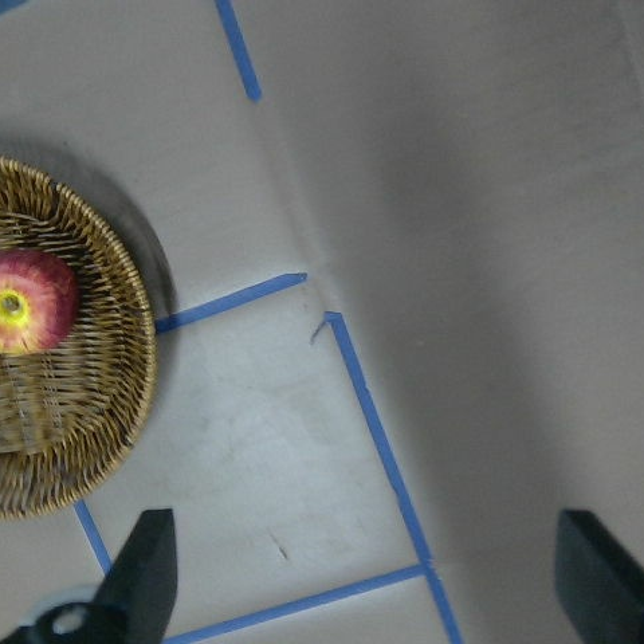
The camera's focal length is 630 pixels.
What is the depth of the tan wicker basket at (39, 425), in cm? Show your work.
Real size ≈ 25.0 cm
Edge pixels: (12, 160), (12, 517)
Size in pixels = 517 − 160 = 357 px
Depth = focal length × real size / size in pixels = 630 × 25.0 / 357 = 44.1 cm
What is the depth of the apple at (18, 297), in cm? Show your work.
Real size ≈ 6.5 cm
Edge pixels: (18, 248), (18, 353)
Size in pixels = 353 − 248 = 105 px
Depth = focal length × real size / size in pixels = 630 × 6.5 / 105 = 39.0 cm
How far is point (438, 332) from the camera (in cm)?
44.3
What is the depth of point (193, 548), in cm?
48.9
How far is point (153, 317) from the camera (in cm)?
45.4
